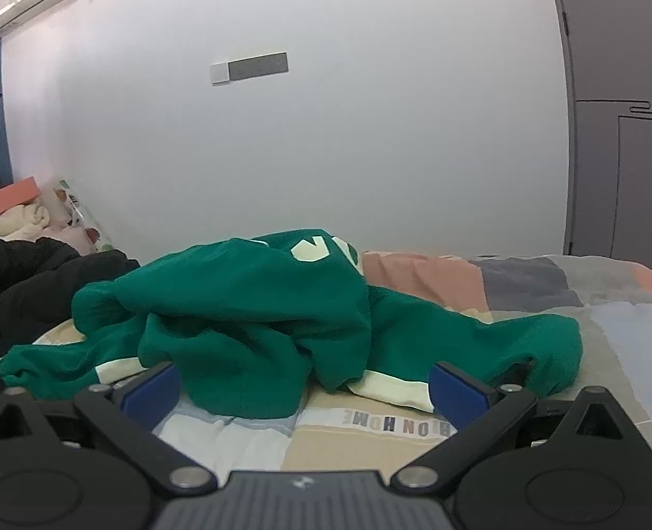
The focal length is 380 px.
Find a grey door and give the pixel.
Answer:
(638,159)

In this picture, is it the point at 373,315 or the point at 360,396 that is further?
the point at 373,315

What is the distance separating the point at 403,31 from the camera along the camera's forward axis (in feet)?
4.48

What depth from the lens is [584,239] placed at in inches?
56.50

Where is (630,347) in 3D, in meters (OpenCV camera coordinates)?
(0.427, 0.110, 0.413)

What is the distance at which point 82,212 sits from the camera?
66.06 inches

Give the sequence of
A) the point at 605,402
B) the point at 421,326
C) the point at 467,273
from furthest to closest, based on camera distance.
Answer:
the point at 467,273 > the point at 421,326 > the point at 605,402

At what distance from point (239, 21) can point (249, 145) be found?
1.832 feet

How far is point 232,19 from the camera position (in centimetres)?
138.6

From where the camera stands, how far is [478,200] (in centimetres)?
158.6

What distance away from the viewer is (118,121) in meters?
1.56

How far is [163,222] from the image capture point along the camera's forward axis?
5.657ft

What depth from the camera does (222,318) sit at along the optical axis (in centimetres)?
43.9

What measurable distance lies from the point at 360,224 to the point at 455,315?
3.858ft

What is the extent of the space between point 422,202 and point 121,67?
4.955ft

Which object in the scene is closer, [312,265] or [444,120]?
[312,265]

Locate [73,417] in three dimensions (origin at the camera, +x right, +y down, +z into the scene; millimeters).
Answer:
(-58, 35, 71)

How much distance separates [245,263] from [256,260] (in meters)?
0.01
